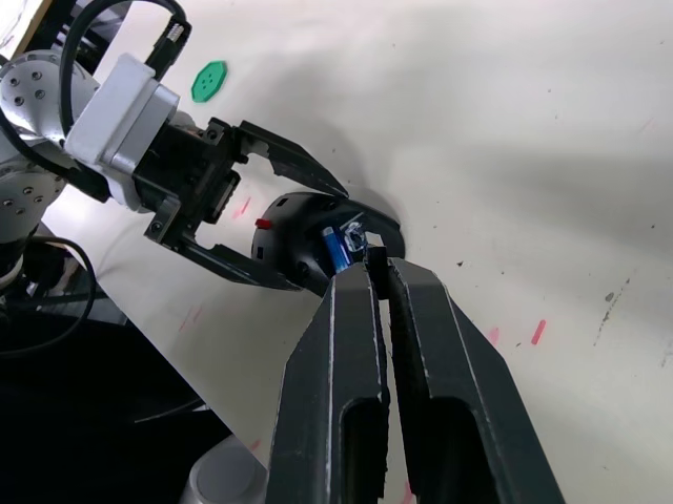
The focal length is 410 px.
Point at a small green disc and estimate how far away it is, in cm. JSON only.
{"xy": [209, 79], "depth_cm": 41.7}
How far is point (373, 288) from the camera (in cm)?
8.1
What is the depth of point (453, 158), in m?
0.229
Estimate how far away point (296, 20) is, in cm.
37.1
